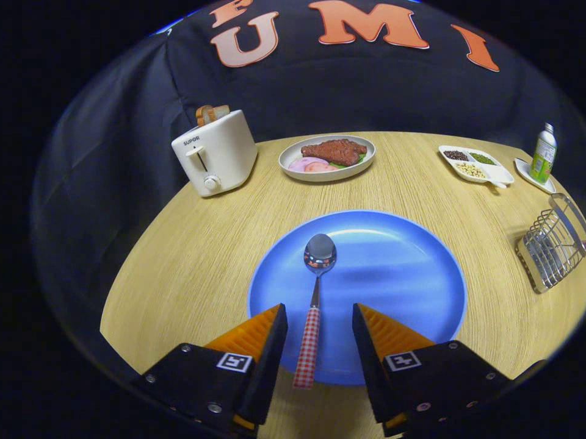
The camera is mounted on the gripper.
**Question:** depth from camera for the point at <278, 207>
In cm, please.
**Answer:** 32.8

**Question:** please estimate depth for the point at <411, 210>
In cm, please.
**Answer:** 24.8

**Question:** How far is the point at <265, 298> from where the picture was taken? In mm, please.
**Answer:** 188

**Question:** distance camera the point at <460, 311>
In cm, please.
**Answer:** 10.5

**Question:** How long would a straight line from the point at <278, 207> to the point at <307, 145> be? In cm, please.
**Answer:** 23.5

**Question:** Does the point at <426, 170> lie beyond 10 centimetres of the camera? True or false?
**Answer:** True.

